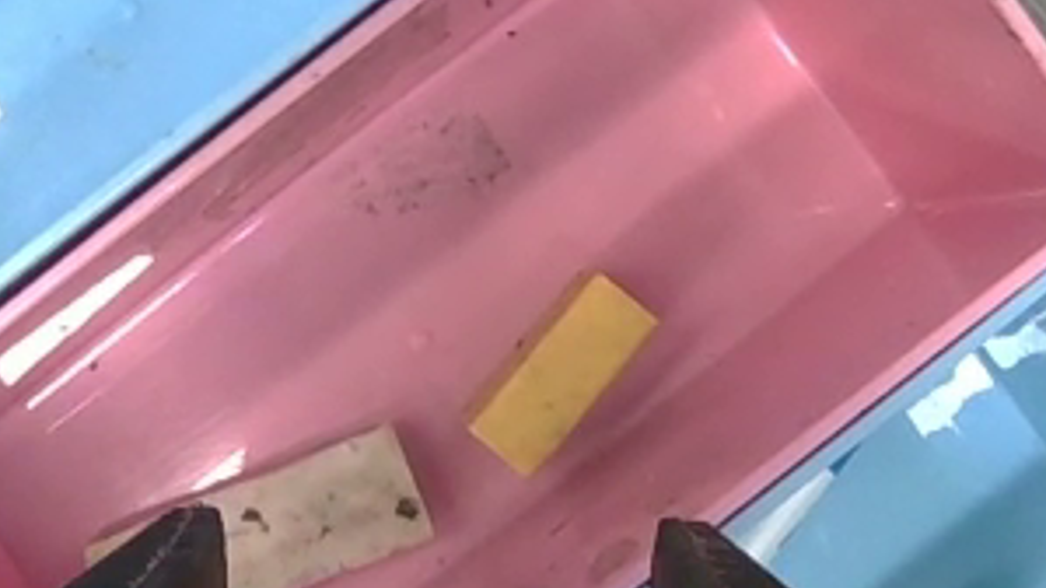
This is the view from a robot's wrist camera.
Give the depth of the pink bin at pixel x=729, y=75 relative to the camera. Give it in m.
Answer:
0.230 metres.
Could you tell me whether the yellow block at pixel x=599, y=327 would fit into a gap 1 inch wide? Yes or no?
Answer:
Yes.
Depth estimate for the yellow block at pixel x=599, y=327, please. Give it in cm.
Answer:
21.0 centimetres.
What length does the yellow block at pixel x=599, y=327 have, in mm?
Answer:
31 millimetres.
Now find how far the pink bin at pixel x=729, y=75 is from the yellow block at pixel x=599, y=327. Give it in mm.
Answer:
53 millimetres.
